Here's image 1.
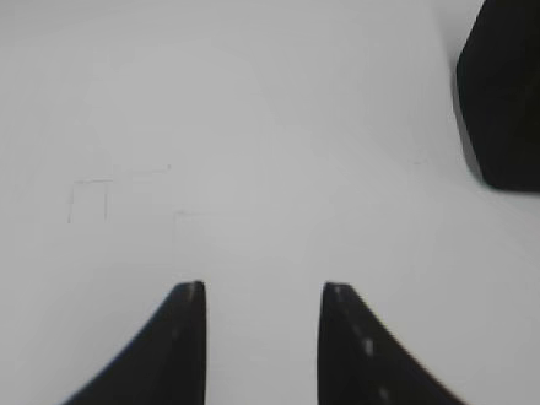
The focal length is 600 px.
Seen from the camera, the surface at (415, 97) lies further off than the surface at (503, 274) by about 8.7 centimeters.
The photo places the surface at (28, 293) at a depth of 30.7 centimeters.
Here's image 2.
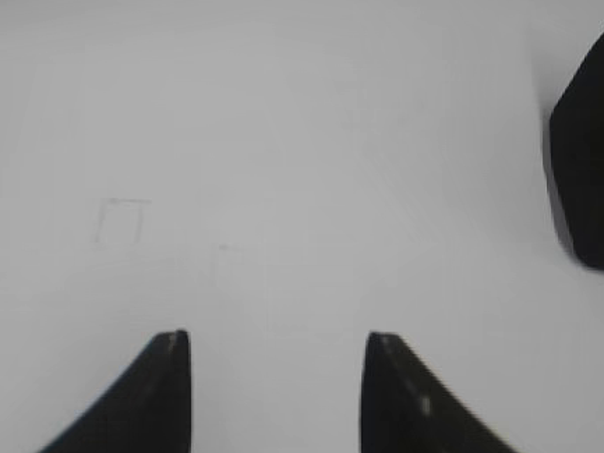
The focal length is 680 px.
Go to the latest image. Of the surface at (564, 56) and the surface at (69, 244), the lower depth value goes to the surface at (69, 244).
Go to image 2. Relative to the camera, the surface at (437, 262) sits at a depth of 34.5 centimeters.
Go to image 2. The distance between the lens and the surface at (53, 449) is 8.0 centimeters.
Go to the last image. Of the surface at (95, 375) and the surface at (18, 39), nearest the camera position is the surface at (95, 375).
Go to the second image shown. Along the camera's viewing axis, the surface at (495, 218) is 36.8 centimeters out.
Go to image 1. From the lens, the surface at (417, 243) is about 32.9 centimeters away.
